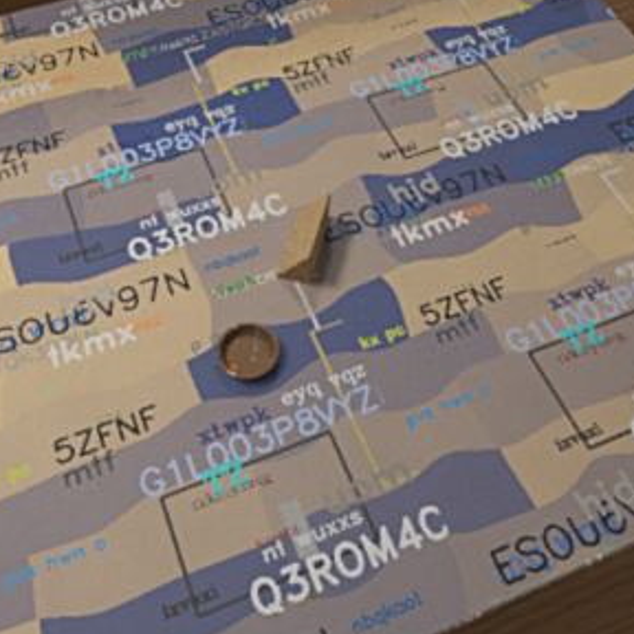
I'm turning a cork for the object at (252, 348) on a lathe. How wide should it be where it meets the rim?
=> 0.048 metres
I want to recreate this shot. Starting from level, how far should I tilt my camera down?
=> 61°
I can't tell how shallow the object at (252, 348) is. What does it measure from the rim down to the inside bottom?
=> 0.010 metres
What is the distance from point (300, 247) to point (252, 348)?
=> 0.105 metres
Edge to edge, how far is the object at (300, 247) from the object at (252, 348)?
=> 0.060 metres
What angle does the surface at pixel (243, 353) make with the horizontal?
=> 1°
